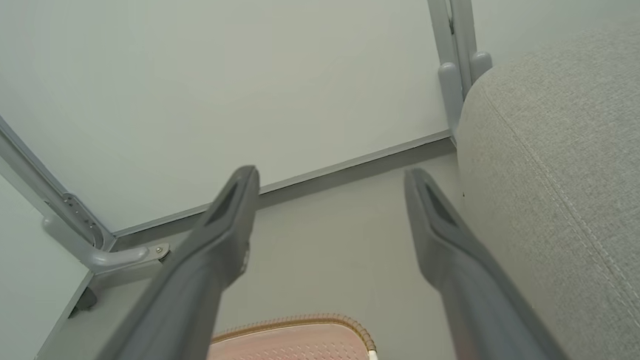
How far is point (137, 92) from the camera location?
2.468 ft

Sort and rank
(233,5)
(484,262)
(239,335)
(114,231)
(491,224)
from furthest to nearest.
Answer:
1. (114,231)
2. (233,5)
3. (239,335)
4. (491,224)
5. (484,262)

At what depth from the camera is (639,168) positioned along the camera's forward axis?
0.25 m

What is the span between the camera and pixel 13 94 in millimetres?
752

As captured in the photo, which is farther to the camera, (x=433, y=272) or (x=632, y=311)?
(x=632, y=311)

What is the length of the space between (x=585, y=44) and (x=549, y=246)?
24.7 cm

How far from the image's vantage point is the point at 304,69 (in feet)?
2.38

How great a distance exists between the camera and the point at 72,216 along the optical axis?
0.92m

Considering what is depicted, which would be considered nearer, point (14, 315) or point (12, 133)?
point (14, 315)

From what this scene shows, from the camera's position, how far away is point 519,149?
0.34 m

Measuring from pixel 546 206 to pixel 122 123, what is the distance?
32.15 inches

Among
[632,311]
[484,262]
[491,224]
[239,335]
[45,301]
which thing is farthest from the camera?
[45,301]

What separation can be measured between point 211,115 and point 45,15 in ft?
1.20

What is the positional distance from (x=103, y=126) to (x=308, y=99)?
0.47 metres

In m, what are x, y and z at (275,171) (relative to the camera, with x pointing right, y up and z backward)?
(-0.106, 0.021, -0.877)

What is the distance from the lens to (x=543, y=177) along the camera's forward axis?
30.3 cm

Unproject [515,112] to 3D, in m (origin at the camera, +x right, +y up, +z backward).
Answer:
(0.201, 0.069, -0.366)

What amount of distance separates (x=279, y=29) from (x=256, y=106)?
174 mm

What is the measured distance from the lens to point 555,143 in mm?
309

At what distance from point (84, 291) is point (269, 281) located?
1.608 ft

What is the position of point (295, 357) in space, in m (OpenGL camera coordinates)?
(-0.033, -0.250, -0.532)

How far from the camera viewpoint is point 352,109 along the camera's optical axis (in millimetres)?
780

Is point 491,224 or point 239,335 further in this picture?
point 239,335
